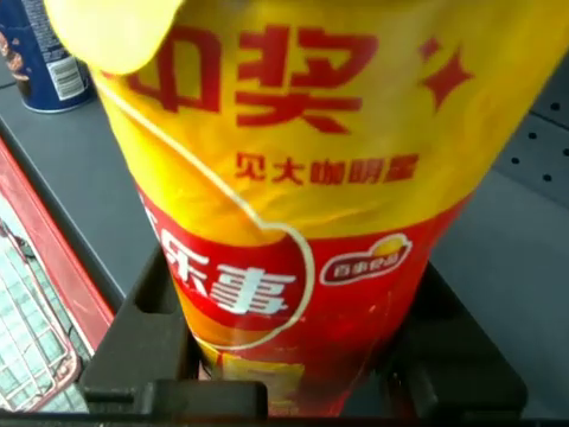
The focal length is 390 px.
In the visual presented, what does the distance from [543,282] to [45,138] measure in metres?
0.370

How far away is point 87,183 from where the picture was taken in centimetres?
27.1

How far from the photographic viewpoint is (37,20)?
280mm

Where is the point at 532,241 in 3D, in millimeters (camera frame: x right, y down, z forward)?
(166, 19, 279)

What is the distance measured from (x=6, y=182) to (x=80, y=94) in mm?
99

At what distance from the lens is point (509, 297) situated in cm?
24.7

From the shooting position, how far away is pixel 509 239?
11.00 inches

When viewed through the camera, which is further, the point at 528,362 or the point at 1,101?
the point at 1,101

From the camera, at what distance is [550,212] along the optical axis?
0.987 feet

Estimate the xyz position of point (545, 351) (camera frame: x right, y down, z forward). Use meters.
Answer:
(0.141, 0.075, 0.226)

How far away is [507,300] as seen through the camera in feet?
0.803

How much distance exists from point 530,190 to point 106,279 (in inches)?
12.29

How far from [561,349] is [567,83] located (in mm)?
173

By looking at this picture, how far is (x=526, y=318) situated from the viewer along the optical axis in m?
0.238

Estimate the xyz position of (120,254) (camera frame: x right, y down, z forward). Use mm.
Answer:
(-101, 25, 232)

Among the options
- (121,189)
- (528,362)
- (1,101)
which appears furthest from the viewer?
(1,101)

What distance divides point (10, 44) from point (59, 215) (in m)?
0.150

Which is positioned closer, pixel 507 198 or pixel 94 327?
pixel 94 327

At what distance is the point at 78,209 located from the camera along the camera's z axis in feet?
0.830

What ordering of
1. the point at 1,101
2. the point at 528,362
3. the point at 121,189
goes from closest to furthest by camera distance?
the point at 528,362 → the point at 121,189 → the point at 1,101

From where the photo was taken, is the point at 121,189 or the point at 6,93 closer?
the point at 121,189

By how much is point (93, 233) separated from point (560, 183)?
1.083 ft

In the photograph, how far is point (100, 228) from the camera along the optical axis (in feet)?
0.801
